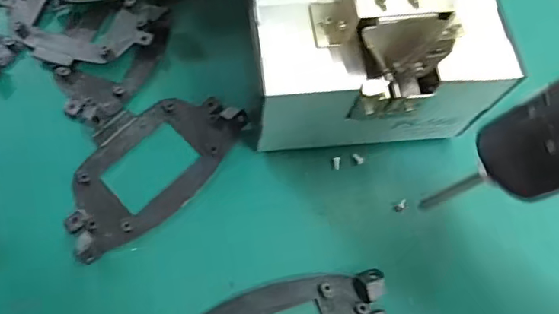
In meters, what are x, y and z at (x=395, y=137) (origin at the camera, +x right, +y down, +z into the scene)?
(0.067, -0.012, 0.293)

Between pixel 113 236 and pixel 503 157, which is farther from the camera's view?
pixel 113 236

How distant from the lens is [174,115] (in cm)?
30.1

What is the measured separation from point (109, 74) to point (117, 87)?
12 mm

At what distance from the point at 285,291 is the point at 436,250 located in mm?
90

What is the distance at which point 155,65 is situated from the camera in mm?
314

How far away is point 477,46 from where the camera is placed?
0.251 meters

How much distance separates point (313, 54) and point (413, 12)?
47 millimetres

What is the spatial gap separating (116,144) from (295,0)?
139mm

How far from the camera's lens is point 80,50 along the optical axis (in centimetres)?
30.8

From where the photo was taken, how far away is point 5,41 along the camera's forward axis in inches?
12.02

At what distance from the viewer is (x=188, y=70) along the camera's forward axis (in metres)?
0.314

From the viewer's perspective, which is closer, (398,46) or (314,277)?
(398,46)

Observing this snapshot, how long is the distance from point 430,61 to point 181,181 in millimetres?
151

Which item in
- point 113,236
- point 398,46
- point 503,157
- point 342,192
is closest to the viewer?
point 503,157

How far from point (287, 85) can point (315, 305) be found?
123 mm

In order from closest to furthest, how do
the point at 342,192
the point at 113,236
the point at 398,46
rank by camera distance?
the point at 398,46 → the point at 113,236 → the point at 342,192

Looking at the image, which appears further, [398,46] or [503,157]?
[398,46]

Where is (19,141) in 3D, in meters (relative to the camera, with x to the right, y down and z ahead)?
(-0.163, -0.010, 0.285)

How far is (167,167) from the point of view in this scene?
11.29 inches

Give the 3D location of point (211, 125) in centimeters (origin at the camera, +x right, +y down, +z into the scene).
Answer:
(-4.3, -2.0, 30.0)

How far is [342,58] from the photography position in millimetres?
233

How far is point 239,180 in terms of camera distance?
0.964ft
